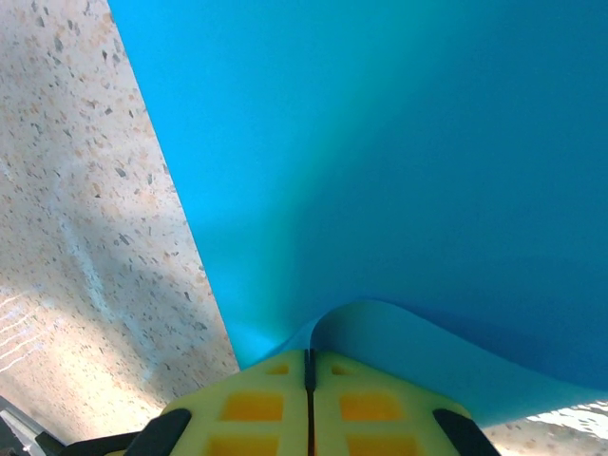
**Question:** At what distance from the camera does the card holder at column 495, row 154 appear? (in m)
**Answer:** Not visible

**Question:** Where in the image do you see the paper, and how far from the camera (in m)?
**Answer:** column 380, row 142, 0.062 meters

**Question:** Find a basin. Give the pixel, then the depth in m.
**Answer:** Not found

